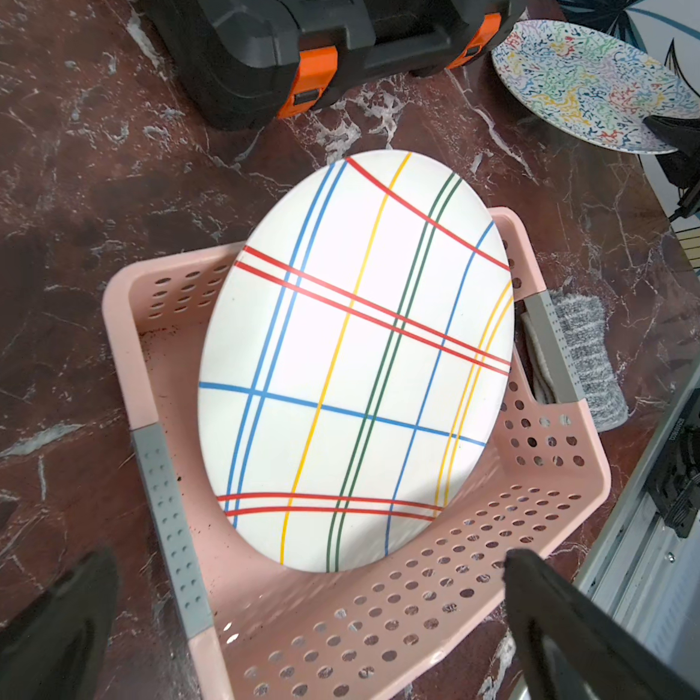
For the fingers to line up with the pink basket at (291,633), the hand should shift 0.4 inches left.
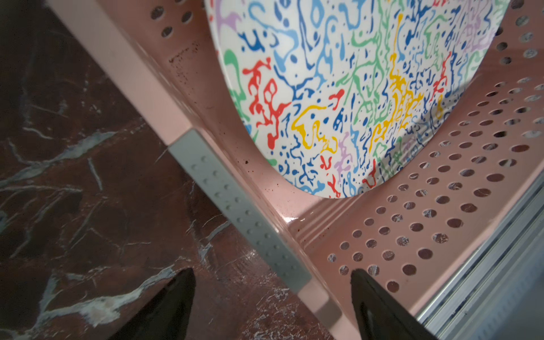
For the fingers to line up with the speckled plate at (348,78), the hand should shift 2.0 inches right.
